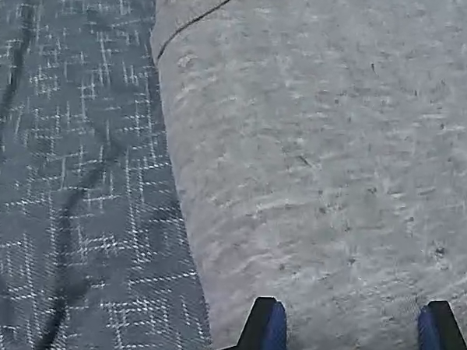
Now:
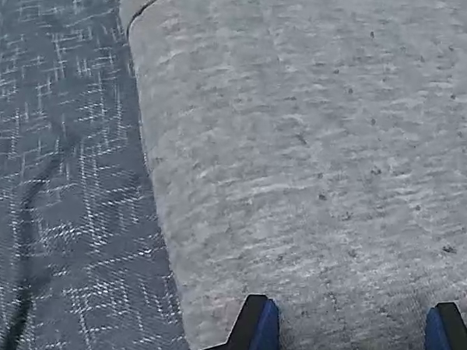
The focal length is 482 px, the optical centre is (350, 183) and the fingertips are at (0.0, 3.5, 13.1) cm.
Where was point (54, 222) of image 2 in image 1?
[95, 234]
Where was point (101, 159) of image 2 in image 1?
[147, 173]
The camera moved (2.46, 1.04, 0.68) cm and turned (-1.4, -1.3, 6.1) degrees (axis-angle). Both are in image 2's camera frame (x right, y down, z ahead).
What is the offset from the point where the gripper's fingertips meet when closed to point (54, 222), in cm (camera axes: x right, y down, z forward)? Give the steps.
In image 1: (95, 234)
Lens distortion: too large to triangulate
Estimated depth ≈ 16.8 cm
Right of the camera ≈ -12.0 cm
Down from the camera ≈ 1.6 cm
Offset = (right, down, depth) - fingertips = (-12.0, 1.6, 16.8) - (0.0, 3.5, 13.1) = (-12.0, -1.9, 3.7) cm
Would closing now pinch that exact spot? no
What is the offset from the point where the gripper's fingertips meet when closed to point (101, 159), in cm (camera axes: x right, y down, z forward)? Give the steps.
In image 1: (147, 173)
Lens distortion: too large to triangulate
Estimated depth ≈ 18.6 cm
Right of the camera ≈ -10.7 cm
Down from the camera ≈ -1.0 cm
Offset = (right, down, depth) - fingertips = (-10.7, -1.0, 18.6) - (0.0, 3.5, 13.1) = (-10.7, -4.5, 5.5) cm
Would closing now pinch that exact spot? no
